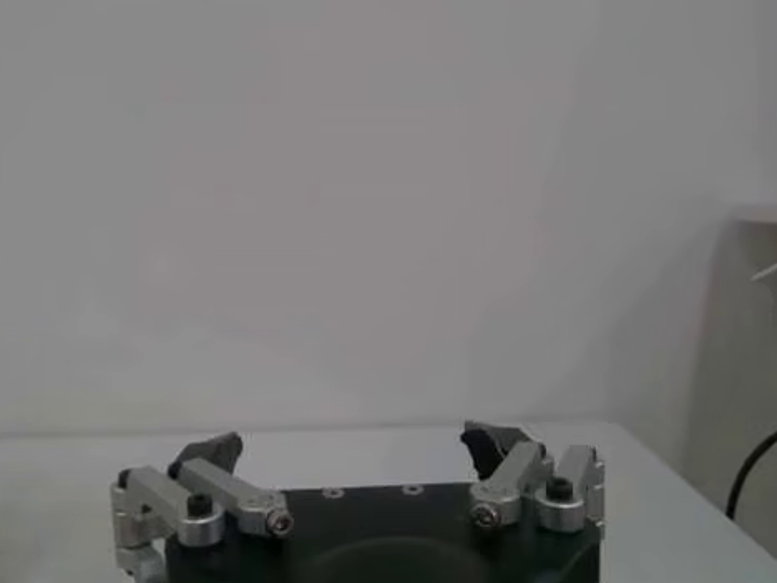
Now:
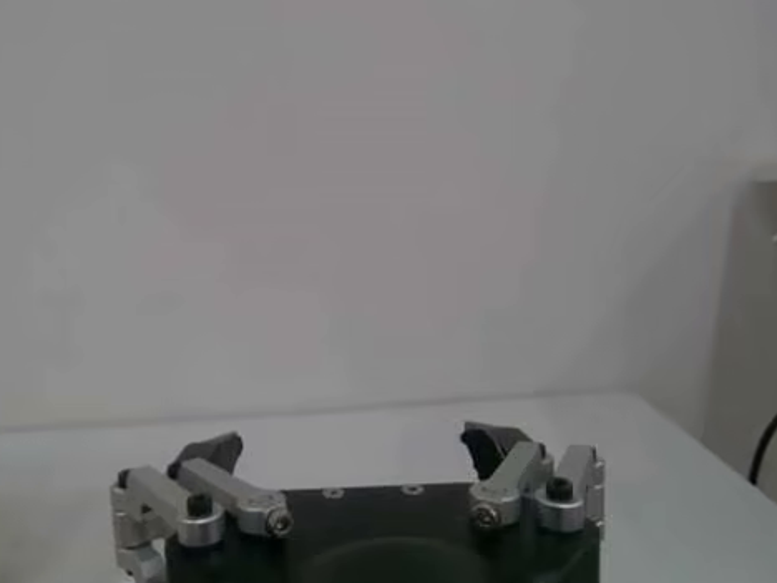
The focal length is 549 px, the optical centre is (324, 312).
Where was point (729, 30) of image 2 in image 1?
[717, 75]
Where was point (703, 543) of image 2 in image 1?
[677, 577]
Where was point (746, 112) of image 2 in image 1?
[731, 153]
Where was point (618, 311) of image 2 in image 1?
[603, 341]
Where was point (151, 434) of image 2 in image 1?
[137, 445]
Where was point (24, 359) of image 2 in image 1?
[12, 365]
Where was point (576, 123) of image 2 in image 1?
[569, 156]
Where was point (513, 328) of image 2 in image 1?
[501, 353]
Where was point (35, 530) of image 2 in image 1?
[16, 540]
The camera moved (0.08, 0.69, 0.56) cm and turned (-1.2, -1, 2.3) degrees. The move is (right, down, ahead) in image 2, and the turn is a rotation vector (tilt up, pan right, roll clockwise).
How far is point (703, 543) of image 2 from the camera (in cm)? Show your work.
Same point in image 1: (677, 577)
Lens distortion: small
Without the rotation = (677, 577) rotated by (1.2, 1, -2.3) degrees = (697, 551)
Disparity in y = 551 - 543 = 8 px, too small to triangulate
Depth by eye ~ 32.8 cm
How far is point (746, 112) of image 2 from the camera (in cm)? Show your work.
Same point in image 1: (731, 153)
Lens distortion: small
Without the rotation = (731, 153) rotated by (1.2, 1, -2.3) degrees = (742, 121)
Disparity in y = 121 - 112 = 9 px, too small to triangulate
Depth by eye ~ 50.2 cm
